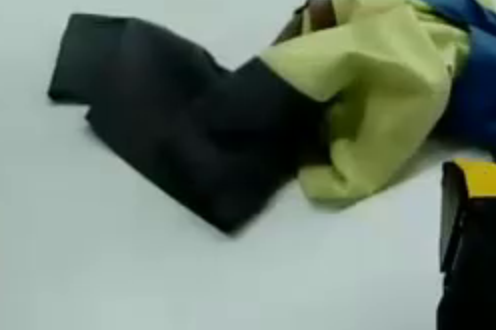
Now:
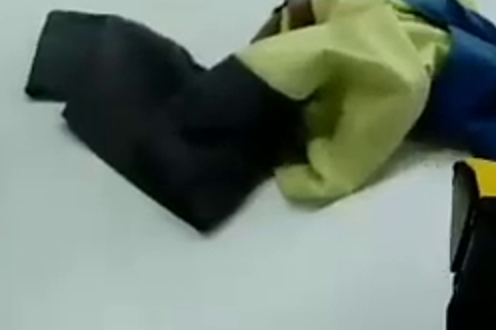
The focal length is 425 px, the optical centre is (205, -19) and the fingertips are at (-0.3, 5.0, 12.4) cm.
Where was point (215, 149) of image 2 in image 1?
[239, 151]
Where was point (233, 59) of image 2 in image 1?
[257, 61]
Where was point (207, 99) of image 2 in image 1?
[231, 101]
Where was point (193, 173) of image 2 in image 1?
[218, 174]
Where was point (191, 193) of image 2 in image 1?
[215, 194]
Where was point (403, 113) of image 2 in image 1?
[424, 114]
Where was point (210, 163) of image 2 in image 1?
[235, 165]
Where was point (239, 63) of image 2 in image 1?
[263, 65]
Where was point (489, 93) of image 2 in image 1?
out of view
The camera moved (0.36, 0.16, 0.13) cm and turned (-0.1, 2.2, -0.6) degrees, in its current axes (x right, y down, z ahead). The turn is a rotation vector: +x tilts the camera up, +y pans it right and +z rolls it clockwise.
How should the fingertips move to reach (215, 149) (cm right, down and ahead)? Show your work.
Same point in image 1: (239, 151)
Lens distortion: too large to triangulate
Depth ≈ 21.3 cm
Right of the camera ≈ 0.5 cm
Down from the camera ≈ 8.9 cm
From the fingertips = (right, down, depth) - fingertips = (0.5, 8.9, 21.3) - (-0.3, 5.0, 12.4) = (0.8, 3.9, 8.9) cm
Between the fingers? no
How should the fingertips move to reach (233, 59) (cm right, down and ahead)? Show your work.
Same point in image 1: (257, 61)
Lens distortion: small
With the camera's turn undone = (257, 61) rotated by (0.1, -2.2, 0.6) degrees = (240, 60)
Shift in x = 240 - 233 = 7 px, too small to triangulate
Depth ≈ 23.8 cm
Right of the camera = (x - centre x) × depth / focal length = (233 - 205) × 23.8 / 425 = 1.6 cm
Down from the camera = (y - centre y) × depth / focal length = (59 - (-19)) × 23.8 / 425 = 4.4 cm
From the fingertips = (right, down, depth) - fingertips = (1.6, 4.4, 23.8) - (-0.3, 5.0, 12.4) = (1.9, -0.6, 11.4) cm
Between the fingers? no
